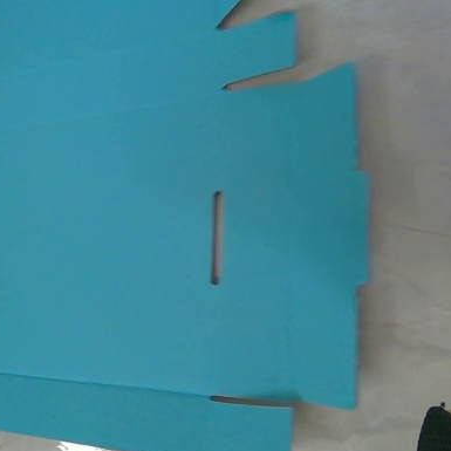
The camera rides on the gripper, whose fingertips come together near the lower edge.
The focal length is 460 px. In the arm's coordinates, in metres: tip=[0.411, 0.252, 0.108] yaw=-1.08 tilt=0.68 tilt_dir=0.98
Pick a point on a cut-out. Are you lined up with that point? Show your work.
Cut-out: pixel (91, 216)
Where the gripper would land if lowered straight down: (280, 383)
Offset right in the image: about -0.087 m
Offset up in the image: about 0.075 m
Image right, in the arm's axes = (cos(yaw), sin(yaw)) = (cos(-1.08), sin(-1.08)) = (0.471, -0.882)
Image up, in the arm's axes = (-sin(yaw), cos(yaw)) = (0.882, 0.471)
Move = offset right * image right + offset up * image up = -0.087 * (0.471, -0.882) + 0.075 * (0.882, 0.471) = (0.025, 0.112) m
Goal = tip + move = (0.411, 0.252) + (0.025, 0.112) = (0.436, 0.364) m
Length of the move = sqrt(0.025^2 + 0.112^2) = 0.115 m
Lined up (within 0.02 m)? 0.115 >= 0.02, so no
